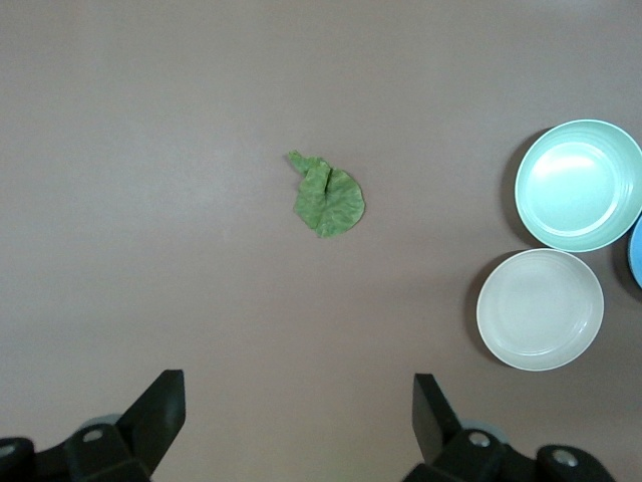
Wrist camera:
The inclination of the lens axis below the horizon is 84°.
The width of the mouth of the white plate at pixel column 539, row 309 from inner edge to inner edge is 18.5 cm.
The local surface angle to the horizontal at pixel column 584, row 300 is 19°.
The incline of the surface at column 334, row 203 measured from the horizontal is 7°.
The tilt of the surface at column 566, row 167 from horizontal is 0°.
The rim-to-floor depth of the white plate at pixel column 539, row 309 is 1.4 cm.
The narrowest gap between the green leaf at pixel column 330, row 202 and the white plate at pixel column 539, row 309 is 22.2 cm.
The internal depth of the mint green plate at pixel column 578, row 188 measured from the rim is 1.6 cm.
